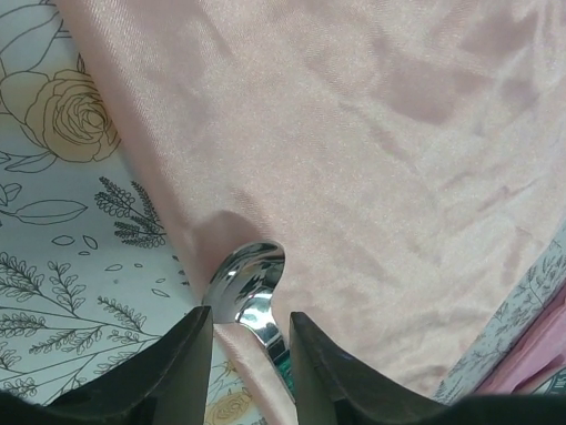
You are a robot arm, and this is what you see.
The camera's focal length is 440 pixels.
Question: How far should I advance the hand so its fingertips are level with the spoon (centimeters)? Use a full sentence.
Answer: Depth-wise, along the approach, the spoon lies in front of the fingers by 2.4cm.

Question: How far must I translate sideways so my jaws align with the pink cloth near (413, 141) (centimeters)? Use a full sentence.
Answer: Laterally, the pink cloth near (413, 141) lies away from the gripper tips by 7.5cm to the right.

Question: Give me the depth of the pink cloth near (413, 141). [centimeters] Tell me briefly.
Answer: The depth of the pink cloth near (413, 141) is 20.0cm.

Question: How far is the spoon laterally from where the fingertips are (centimeters)? Use a full sentence.
Answer: Seen from the wrist camera, the spoon is offset from the fingertips by 0.4cm to the left.

